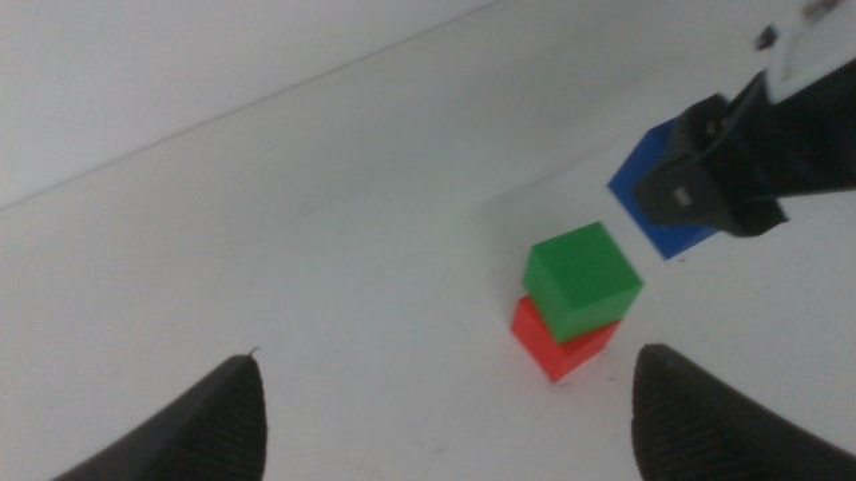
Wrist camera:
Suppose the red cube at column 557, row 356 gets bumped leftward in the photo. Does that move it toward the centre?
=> Yes.
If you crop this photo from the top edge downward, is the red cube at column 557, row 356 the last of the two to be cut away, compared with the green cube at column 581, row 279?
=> Yes.
